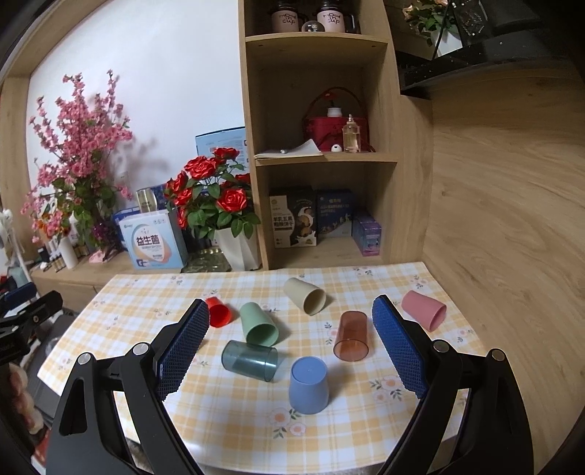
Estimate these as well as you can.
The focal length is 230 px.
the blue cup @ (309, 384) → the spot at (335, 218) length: 76 cm
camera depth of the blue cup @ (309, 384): 27 cm
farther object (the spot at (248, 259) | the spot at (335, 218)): The spot at (335, 218)
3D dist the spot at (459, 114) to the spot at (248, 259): 78 cm
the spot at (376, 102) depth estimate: 63 cm
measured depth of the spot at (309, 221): 88 cm
